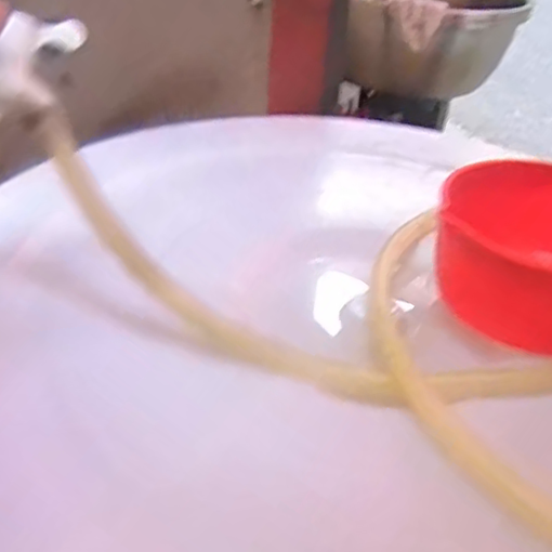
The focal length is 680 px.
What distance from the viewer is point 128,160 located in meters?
0.767

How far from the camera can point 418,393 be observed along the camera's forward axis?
0.503 m

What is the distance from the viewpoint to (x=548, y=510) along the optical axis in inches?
16.31

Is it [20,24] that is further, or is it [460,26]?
[460,26]

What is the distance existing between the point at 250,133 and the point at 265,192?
0.123 meters

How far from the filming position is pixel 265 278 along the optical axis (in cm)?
64.1

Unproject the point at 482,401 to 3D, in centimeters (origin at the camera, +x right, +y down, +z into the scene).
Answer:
(15.5, 9.4, 50.5)

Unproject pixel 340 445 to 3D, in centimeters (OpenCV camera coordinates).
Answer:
(4.4, 11.6, 46.0)

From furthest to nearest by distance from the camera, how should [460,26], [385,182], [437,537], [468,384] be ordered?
[460,26], [385,182], [468,384], [437,537]

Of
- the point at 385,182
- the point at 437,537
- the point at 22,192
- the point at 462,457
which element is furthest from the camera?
the point at 385,182

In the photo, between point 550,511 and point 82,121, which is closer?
point 550,511

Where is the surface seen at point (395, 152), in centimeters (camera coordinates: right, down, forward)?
(14.9, -15.3, 84.4)

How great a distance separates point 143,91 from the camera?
0.819 m

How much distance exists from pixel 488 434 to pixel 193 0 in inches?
22.95

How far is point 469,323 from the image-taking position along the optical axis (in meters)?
0.574

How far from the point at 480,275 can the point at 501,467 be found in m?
0.165

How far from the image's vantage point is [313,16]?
889mm

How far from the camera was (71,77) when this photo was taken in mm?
779

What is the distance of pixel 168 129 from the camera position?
83.3cm

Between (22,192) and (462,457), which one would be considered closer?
(462,457)

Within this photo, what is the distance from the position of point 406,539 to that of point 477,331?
224mm

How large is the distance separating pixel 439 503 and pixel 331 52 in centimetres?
67.0

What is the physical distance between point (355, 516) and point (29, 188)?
480 millimetres
